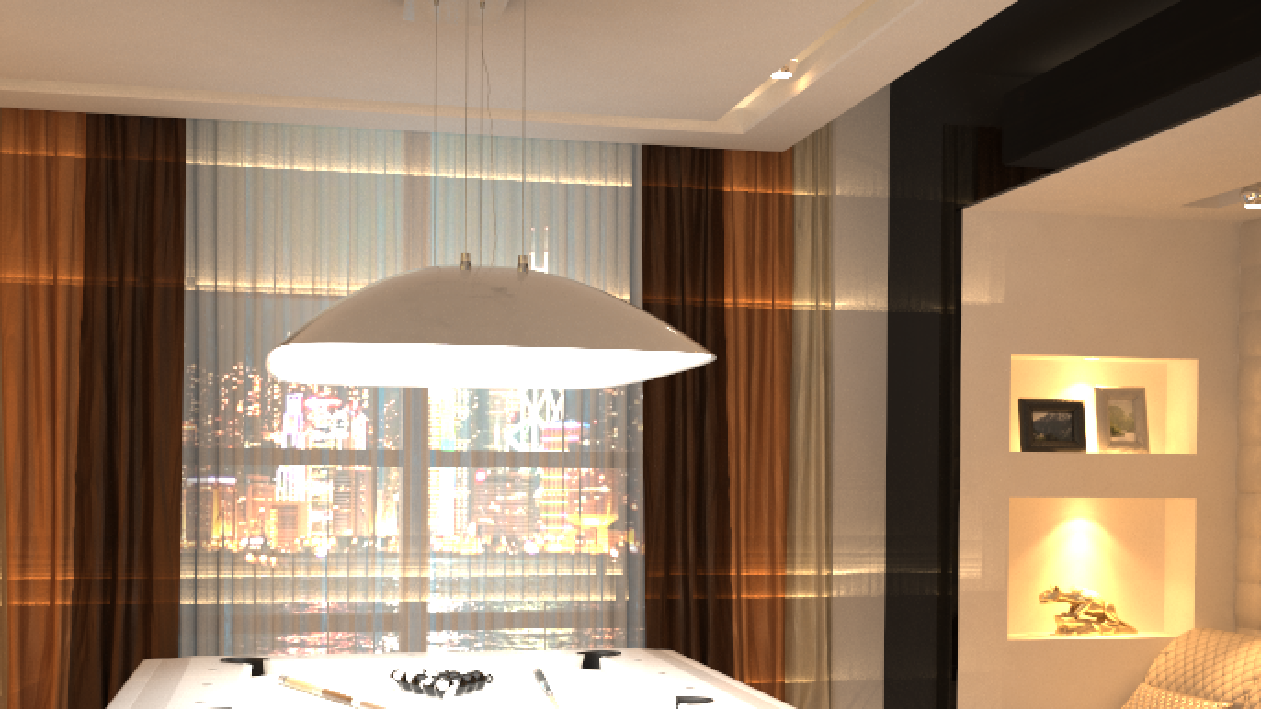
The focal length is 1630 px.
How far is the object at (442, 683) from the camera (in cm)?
443.0
